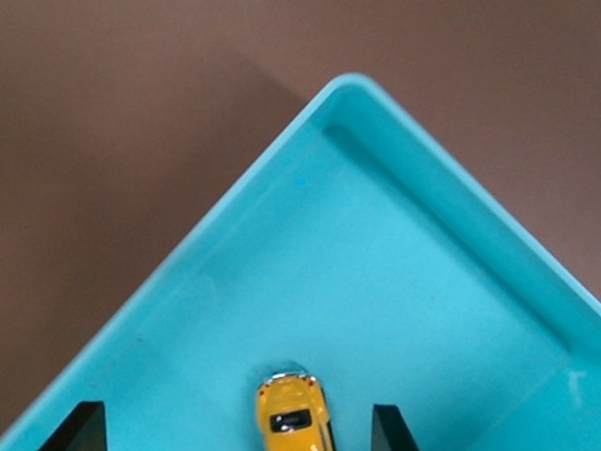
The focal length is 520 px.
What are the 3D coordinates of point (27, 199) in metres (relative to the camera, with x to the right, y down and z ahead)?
(-0.182, -0.017, 0.333)

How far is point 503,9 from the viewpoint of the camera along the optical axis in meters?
0.322

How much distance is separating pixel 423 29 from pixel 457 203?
12.3cm

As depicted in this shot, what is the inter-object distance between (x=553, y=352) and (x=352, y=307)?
0.446ft

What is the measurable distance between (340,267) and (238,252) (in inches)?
2.66

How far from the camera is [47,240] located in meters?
0.336

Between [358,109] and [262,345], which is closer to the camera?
[358,109]

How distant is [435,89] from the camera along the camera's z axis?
327 mm

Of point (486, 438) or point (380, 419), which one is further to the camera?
point (486, 438)

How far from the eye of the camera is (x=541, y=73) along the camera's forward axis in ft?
1.069

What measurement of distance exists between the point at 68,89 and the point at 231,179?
121 millimetres

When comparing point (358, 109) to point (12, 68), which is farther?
point (12, 68)

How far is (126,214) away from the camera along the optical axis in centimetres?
33.4

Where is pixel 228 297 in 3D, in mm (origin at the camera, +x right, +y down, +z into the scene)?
(-48, 48, 340)

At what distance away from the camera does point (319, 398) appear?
0.307 meters

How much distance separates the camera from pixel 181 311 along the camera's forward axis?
1.119ft

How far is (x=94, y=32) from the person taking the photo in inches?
12.65

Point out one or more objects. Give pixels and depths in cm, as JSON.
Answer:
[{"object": "car", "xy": [300, 447], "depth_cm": 29.9}]
